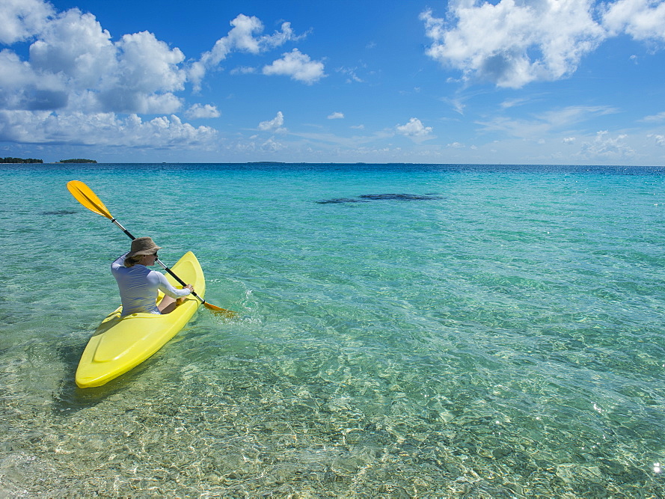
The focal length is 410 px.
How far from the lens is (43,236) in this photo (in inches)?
591

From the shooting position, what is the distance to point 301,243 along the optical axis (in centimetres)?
1402

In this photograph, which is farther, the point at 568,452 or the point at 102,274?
the point at 102,274

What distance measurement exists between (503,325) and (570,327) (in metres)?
1.17

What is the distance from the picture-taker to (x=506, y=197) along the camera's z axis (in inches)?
1279

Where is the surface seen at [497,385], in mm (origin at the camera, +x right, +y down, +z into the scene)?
(2193, 1807, 5389)

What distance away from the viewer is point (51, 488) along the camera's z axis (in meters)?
3.56

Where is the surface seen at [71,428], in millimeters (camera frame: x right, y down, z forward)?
(-2818, 1929, 4376)

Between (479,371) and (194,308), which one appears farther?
(194,308)

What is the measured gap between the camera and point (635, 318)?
24.5 feet

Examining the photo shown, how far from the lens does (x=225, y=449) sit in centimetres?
413

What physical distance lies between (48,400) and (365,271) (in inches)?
287

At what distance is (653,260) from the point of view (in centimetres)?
1153

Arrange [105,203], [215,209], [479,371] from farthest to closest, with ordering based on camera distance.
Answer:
[105,203]
[215,209]
[479,371]

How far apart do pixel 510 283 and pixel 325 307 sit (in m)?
4.60

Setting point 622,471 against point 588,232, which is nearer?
point 622,471

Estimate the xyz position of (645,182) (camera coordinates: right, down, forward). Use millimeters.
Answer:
(42172, -8965, 54673)

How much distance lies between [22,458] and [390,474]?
11.6 ft

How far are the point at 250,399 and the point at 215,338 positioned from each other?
2024 mm

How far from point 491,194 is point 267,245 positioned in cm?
2752

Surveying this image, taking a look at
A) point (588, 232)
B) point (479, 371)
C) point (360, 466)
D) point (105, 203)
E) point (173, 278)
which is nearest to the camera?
point (360, 466)

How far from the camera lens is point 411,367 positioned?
5.83m

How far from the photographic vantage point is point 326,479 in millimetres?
3766
